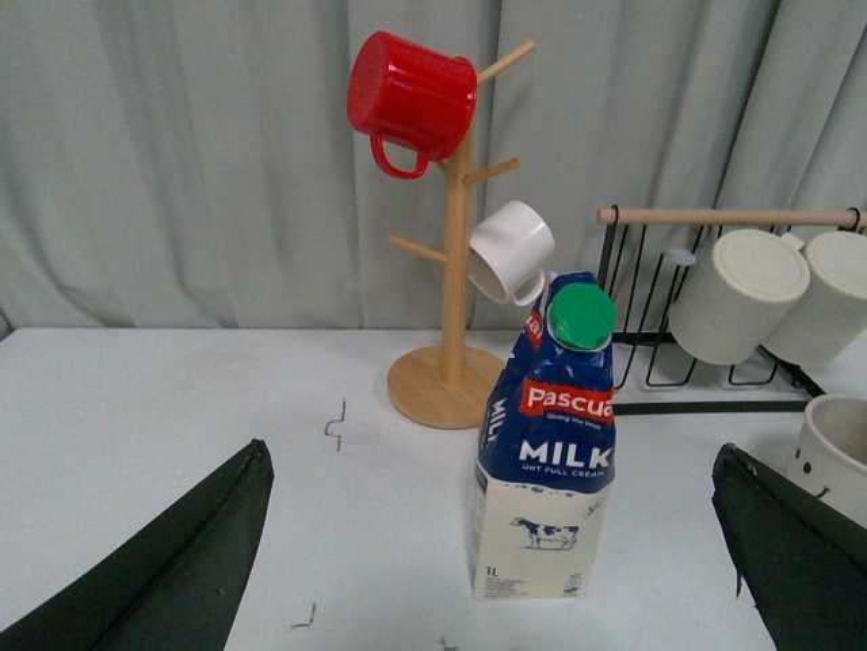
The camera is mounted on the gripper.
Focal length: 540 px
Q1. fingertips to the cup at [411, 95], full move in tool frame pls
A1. left 2.3 cm / up 2.9 cm / forward 30.1 cm

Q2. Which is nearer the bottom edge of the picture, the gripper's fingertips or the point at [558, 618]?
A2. the point at [558, 618]

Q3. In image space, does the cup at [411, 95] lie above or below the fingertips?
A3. above

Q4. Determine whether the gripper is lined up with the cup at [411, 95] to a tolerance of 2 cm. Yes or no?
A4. no

